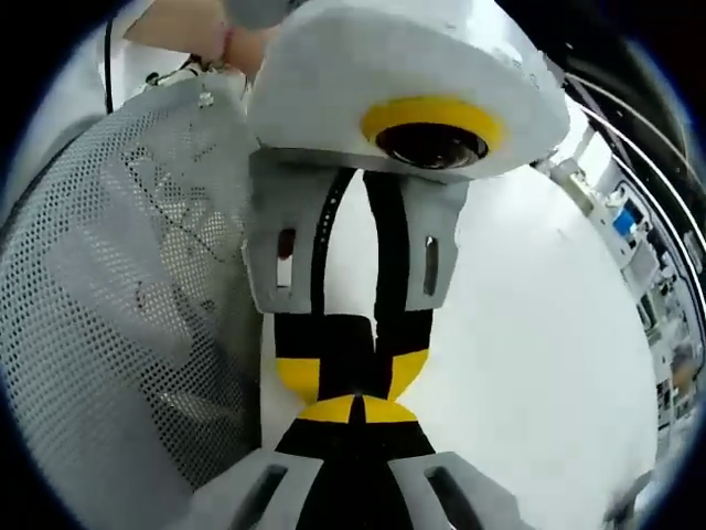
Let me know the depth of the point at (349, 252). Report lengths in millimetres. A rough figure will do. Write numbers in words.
two hundred six millimetres

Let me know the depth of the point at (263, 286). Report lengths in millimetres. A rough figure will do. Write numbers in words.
eighty-six millimetres

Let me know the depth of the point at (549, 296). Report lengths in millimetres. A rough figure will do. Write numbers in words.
two hundred thirty-seven millimetres

